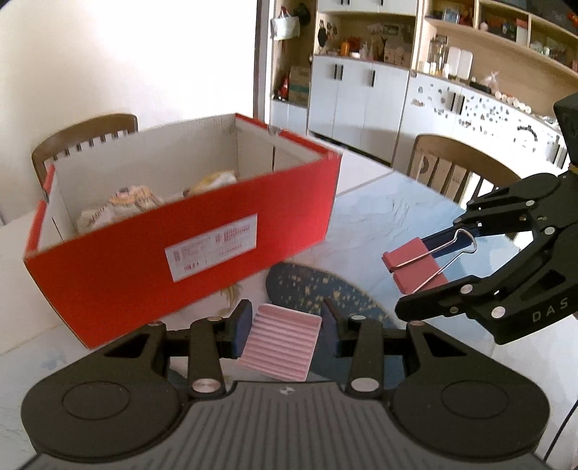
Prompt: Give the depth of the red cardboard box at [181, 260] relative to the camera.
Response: 19.5 cm

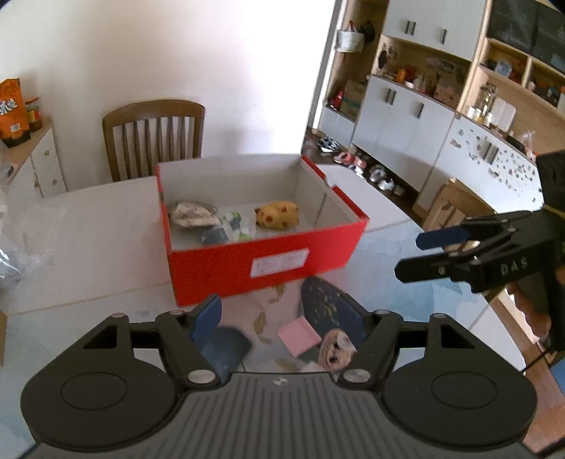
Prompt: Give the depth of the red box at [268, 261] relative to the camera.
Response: 33.6 cm

